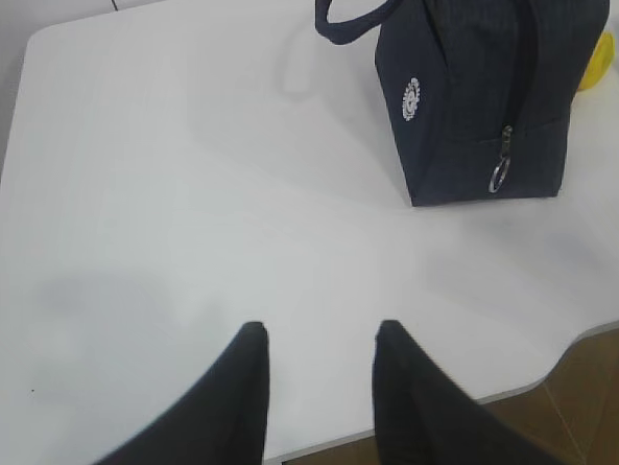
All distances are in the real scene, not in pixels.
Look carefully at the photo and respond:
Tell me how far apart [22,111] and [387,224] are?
1.408ft

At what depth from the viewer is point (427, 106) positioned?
1.284ft

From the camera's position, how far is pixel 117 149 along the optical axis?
52.4cm

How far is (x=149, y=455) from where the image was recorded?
0.07 metres

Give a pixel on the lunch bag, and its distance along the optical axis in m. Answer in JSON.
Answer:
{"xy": [477, 84], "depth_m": 0.354}

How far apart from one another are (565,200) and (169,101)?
403mm

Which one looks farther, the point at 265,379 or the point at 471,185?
the point at 471,185

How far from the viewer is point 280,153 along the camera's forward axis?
49.7 centimetres

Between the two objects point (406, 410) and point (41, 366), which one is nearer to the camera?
point (406, 410)

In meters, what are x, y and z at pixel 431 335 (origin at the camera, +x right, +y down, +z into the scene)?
(0.089, 0.075, 0.377)

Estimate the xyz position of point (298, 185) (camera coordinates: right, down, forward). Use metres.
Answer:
(-0.011, -0.043, 0.472)

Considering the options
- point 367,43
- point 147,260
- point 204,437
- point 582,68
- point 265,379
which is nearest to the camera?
point 204,437

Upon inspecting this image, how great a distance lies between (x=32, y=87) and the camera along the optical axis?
1.960ft

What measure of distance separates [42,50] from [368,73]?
1.341ft

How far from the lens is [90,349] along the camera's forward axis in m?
0.40

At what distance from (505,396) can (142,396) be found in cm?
25.3

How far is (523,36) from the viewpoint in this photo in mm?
329

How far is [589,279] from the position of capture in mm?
390
